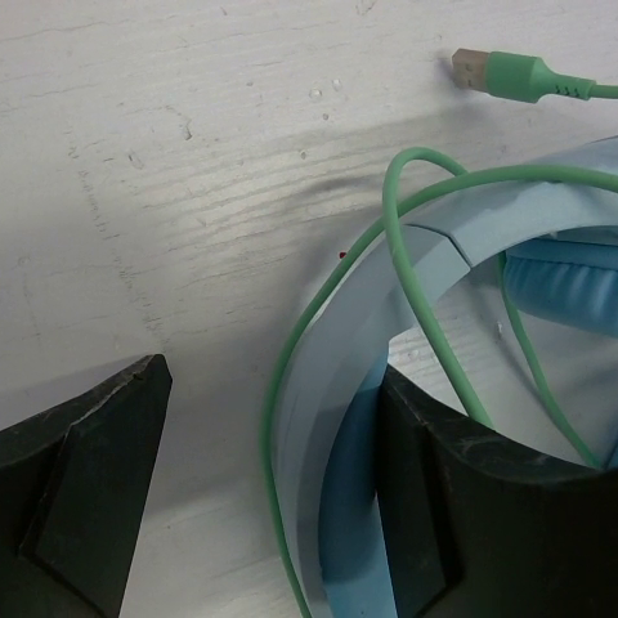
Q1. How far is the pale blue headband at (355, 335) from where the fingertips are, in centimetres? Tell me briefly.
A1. About 4.7 cm from the pale blue headband at (355, 335).

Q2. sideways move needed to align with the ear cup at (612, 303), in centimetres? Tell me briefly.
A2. Roughly 8.8 cm to the right.

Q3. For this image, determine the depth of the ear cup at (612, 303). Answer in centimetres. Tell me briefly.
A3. Close to 12.5 cm.

